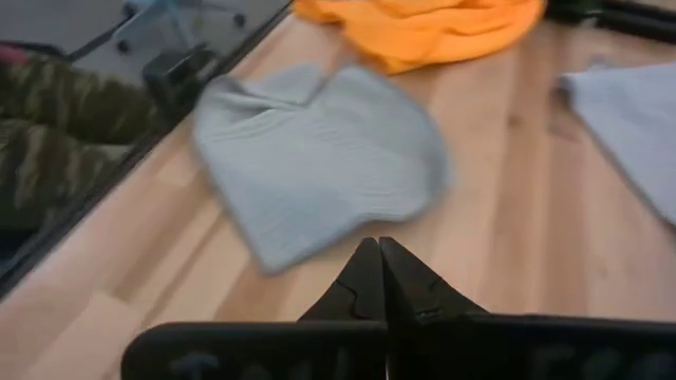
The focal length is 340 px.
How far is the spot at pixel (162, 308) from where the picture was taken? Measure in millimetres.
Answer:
~240 mm
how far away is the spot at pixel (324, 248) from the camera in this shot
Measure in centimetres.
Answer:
~27.6 cm
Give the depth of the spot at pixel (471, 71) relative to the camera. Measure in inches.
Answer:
~17.2 in
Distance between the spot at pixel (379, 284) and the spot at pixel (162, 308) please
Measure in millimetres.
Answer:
~222 mm
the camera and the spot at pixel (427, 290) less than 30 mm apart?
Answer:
No
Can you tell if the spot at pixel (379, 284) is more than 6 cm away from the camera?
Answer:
Yes
